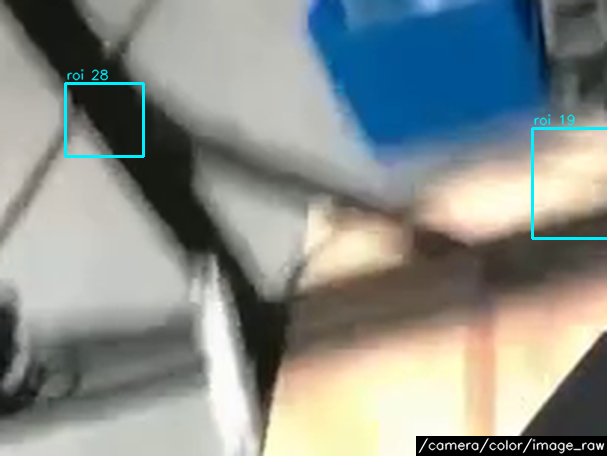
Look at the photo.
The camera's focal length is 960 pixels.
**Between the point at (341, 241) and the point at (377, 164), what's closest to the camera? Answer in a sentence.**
Of the point at (341, 241) and the point at (377, 164), the camera is closer to the point at (341, 241).

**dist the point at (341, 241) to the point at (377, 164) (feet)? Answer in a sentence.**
distance from the point at (341, 241) to the point at (377, 164) is roughly 5.2 feet

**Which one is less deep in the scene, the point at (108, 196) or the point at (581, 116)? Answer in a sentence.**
The nearer to the camera, of the point at (108, 196) and the point at (581, 116), is the point at (581, 116).

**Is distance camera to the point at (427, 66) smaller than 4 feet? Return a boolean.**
False

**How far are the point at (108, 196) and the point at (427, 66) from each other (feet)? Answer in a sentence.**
Between the point at (108, 196) and the point at (427, 66), the distance is 3.6 feet.

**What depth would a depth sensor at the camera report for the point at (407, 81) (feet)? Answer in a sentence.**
The range from the camera to the point at (407, 81) is 7.8 feet.

